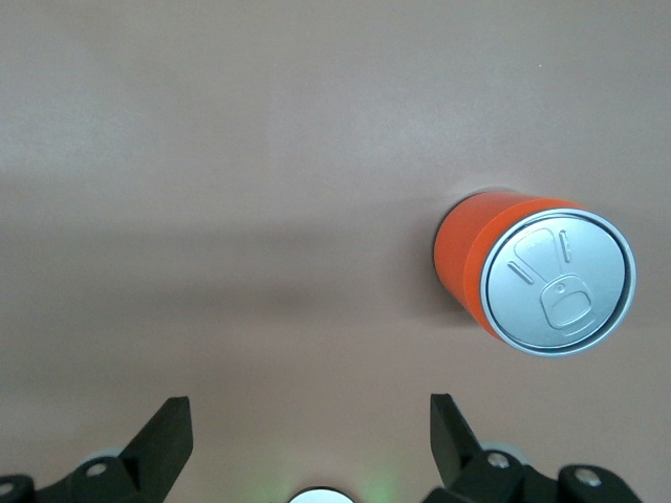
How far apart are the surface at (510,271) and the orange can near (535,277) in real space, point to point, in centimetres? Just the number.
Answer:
2.8
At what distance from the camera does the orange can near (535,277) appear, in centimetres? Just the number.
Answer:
43.2
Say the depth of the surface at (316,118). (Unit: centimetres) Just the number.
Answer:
59.4
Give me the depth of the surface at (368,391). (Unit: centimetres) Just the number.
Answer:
67.6
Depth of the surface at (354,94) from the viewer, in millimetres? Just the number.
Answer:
585
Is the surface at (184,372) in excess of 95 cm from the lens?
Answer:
no
